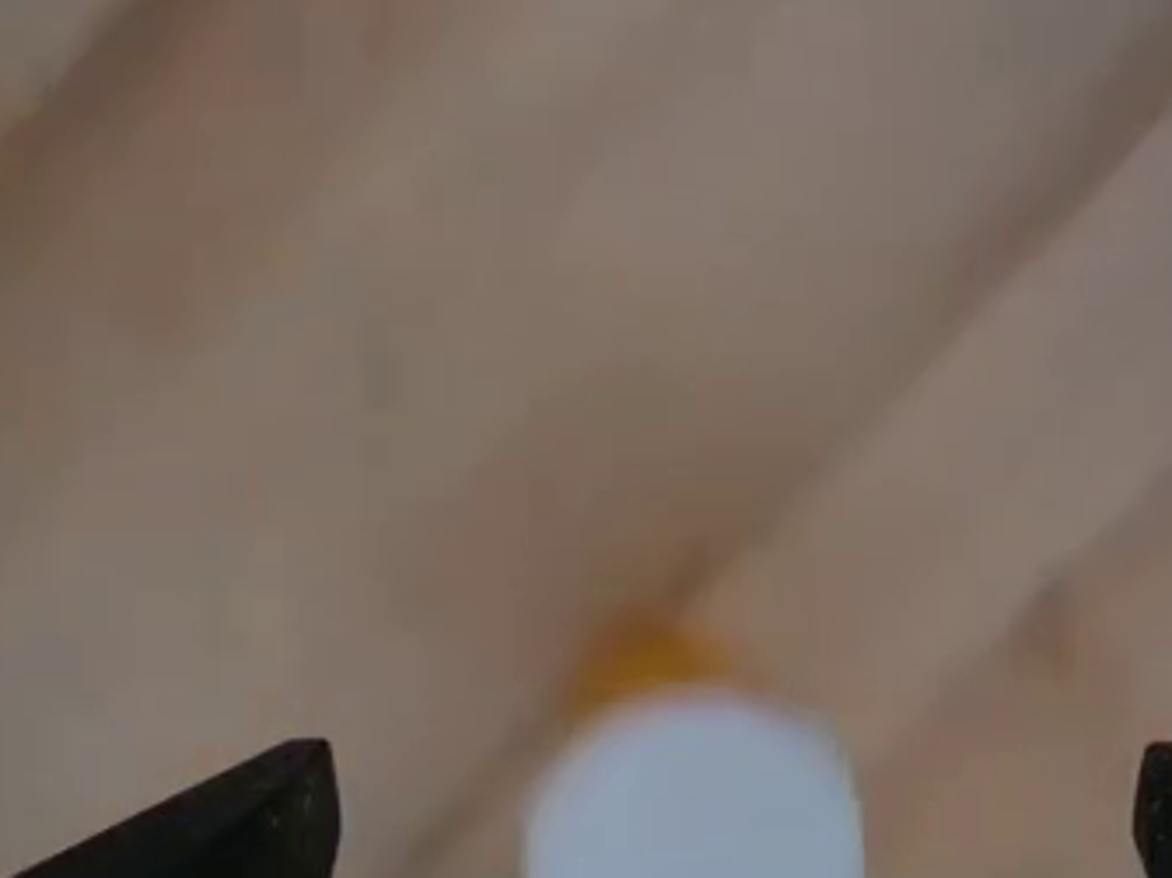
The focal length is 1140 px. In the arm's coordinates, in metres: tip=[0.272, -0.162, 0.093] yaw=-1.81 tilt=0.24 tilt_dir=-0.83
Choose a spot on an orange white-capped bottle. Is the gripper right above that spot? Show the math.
Orange white-capped bottle: pixel (694, 851)
Where the gripper would land: (679, 694)
Error right in the picture ~ 0.001 m
Error up in the picture ~ -0.021 m
Picture right, in the arm's axes = (cos(yaw), sin(yaw)) = (cos(-1.81), sin(-1.81)) = (-0.237, -0.972)
Picture up, in the arm's axes = (-sin(yaw), cos(yaw)) = (0.972, -0.237)
Move = error right * picture right + error up * picture up = 0.001 * (-0.237, -0.972) + (-0.021) * (0.972, -0.237) = (-0.021, 0.004) m
New position = tip + move = (0.272, -0.162) + (-0.021, 0.004) = (0.251, -0.158) m
Distance to move = sqrt((-0.021)**2 + 0.004**2) = 0.021 m
Lined up (within 0.02 m)? 0.021 >= 0.02, so no
